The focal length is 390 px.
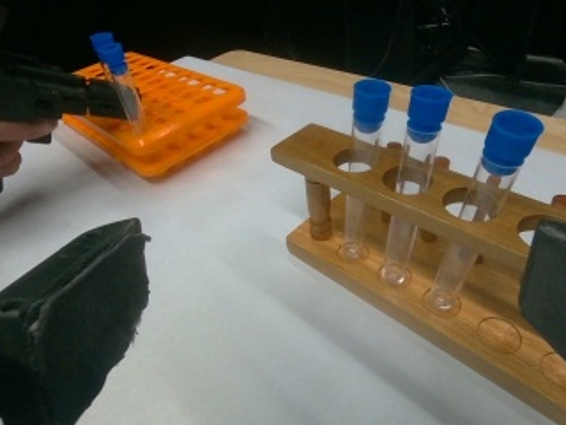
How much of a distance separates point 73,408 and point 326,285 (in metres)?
0.190

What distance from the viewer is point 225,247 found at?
281 mm

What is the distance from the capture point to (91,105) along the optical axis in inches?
12.26

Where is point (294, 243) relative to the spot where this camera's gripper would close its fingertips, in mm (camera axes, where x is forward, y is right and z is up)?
(143, -4, -14)

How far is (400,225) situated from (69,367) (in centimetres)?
15.7

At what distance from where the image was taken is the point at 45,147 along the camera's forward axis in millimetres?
441

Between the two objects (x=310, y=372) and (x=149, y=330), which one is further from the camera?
(x=149, y=330)

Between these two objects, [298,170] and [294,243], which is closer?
[298,170]

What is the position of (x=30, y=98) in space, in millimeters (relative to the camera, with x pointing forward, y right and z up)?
(272, -176, 80)

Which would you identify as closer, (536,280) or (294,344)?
(536,280)

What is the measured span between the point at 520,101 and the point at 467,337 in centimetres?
176.0

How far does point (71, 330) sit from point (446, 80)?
2045 millimetres

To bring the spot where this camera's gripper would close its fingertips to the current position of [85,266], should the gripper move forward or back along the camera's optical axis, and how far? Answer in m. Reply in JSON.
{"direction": "back", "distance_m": 0.045}

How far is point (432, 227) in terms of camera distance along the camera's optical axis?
159mm

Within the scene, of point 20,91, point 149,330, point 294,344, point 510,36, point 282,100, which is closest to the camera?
point 294,344

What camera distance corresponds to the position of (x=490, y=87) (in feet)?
5.619

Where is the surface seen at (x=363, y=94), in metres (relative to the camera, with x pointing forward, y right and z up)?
(0.159, 0.034, 0.049)

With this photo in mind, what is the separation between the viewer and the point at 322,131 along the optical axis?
219 millimetres

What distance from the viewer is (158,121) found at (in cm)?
34.9

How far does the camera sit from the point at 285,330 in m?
0.223

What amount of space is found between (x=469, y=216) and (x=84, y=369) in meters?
0.144

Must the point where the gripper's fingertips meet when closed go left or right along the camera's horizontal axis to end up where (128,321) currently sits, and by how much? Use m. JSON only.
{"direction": "left", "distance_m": 0.043}

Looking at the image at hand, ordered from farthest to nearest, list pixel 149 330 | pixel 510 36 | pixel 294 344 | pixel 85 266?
pixel 510 36 → pixel 149 330 → pixel 294 344 → pixel 85 266

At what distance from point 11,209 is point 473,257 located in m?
0.383

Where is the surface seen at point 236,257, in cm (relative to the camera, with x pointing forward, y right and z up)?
(27.2, -3.3, -3.2)

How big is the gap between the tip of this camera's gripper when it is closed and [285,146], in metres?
0.109

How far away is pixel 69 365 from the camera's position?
2.47 inches
